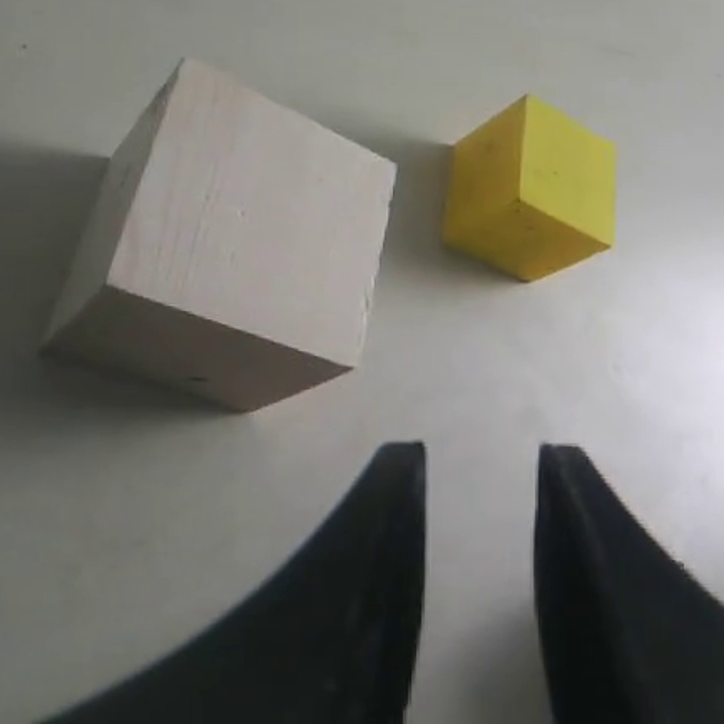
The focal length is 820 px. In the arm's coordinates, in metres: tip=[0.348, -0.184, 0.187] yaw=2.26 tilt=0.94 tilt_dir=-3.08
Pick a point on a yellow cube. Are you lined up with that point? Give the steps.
Yellow cube: pixel (530, 193)
Spot straight below the gripper: (92, 552)
Offset right in the picture ≈ 0.145 m
Offset up in the picture ≈ 0.154 m
Picture right, in the arm's axes = (cos(yaw), sin(yaw)) = (cos(2.26), sin(2.26)) = (-0.636, 0.772)
Picture up, in the arm's axes = (-sin(yaw), cos(yaw)) = (-0.772, -0.636)
Move = offset right × picture right + offset up × picture up = 0.145 × (-0.636, 0.772) + 0.154 × (-0.772, -0.636) = (-0.211, 0.014) m
Goal = tip + move = (0.348, -0.184) + (-0.211, 0.014) = (0.137, -0.170) m
Length of the move = √((-0.211)² + 0.014²) = 0.211 m
Lined up (within 0.02 m)? 0.211 ≥ 0.02, so no
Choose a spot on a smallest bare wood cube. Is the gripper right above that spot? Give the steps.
Smallest bare wood cube: pixel (219, 285)
Spot straight below the gripper: (92, 552)
Offset right in the picture ≈ 0.004 m
Offset up in the picture ≈ 0.073 m
Picture right, in the arm's axes = (cos(yaw), sin(yaw)) = (cos(2.26), sin(2.26)) = (-0.636, 0.772)
Picture up, in the arm's axes = (-sin(yaw), cos(yaw)) = (-0.772, -0.636)
Move = offset right × picture right + offset up × picture up = 0.004 × (-0.636, 0.772) + 0.073 × (-0.772, -0.636) = (-0.059, -0.043) m
Goal = tip + move = (0.348, -0.184) + (-0.059, -0.043) = (0.289, -0.227) m
Length of the move = √((-0.059)² + (-0.043)²) = 0.073 m
Lined up (within 0.02 m)? 0.073 ≥ 0.02, so no
